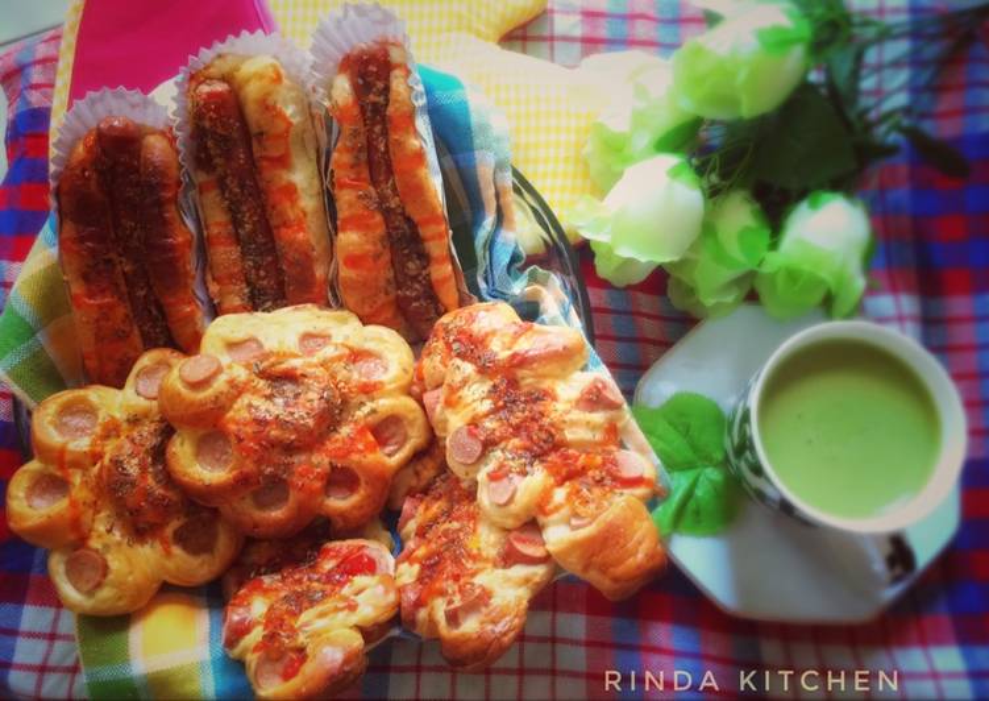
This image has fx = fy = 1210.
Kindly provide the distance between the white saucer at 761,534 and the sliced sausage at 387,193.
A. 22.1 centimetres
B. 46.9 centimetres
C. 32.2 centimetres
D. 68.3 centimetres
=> A. 22.1 centimetres
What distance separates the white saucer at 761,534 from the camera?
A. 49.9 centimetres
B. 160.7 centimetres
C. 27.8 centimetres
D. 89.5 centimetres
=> A. 49.9 centimetres
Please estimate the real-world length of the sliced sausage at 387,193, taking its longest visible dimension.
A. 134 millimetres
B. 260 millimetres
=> A. 134 millimetres
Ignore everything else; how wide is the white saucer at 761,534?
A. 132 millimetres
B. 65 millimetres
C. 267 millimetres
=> A. 132 millimetres
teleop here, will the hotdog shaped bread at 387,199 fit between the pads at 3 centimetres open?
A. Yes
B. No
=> B. No
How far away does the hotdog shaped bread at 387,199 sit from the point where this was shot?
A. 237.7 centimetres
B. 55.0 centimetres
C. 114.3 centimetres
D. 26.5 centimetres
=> B. 55.0 centimetres
